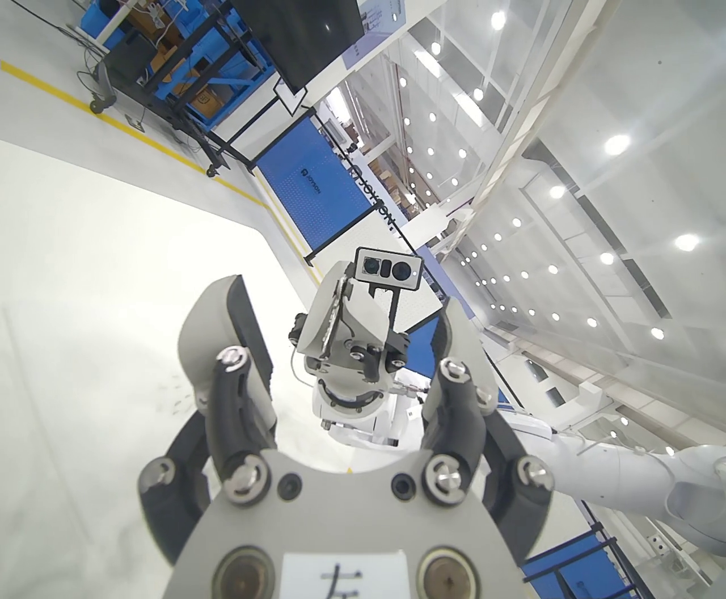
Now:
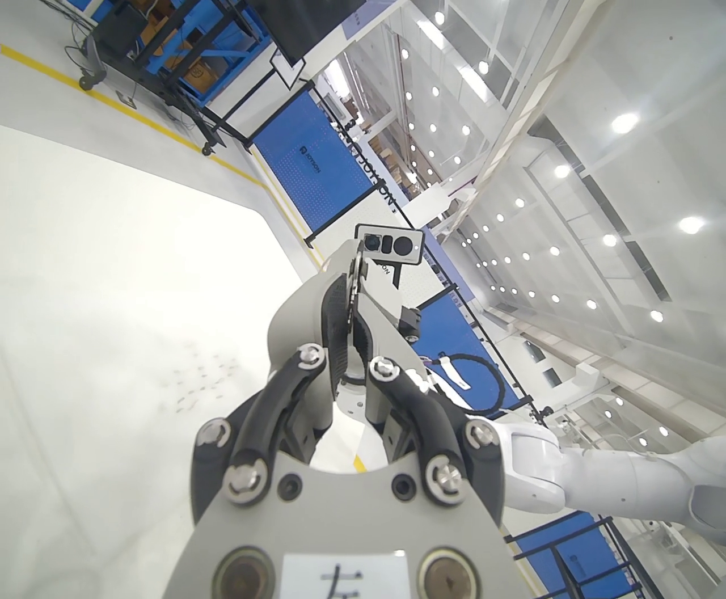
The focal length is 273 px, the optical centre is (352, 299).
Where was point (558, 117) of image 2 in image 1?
[551, 140]
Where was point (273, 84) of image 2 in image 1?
[276, 111]
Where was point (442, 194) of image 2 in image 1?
[440, 214]
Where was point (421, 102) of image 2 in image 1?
[419, 127]
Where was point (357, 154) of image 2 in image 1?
[357, 176]
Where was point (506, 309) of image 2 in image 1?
[506, 328]
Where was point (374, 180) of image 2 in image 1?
[373, 201]
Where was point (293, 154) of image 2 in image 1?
[294, 176]
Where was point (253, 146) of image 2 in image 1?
[256, 168]
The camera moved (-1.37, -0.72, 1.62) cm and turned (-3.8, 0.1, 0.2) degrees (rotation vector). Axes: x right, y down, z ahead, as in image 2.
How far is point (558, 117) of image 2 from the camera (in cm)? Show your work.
Same point in image 1: (551, 140)
Lens distortion: too large to triangulate
Depth: about 332.5 cm
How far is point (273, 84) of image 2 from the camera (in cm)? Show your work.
Same point in image 1: (276, 111)
Lens distortion: too large to triangulate
Depth: about 286.4 cm
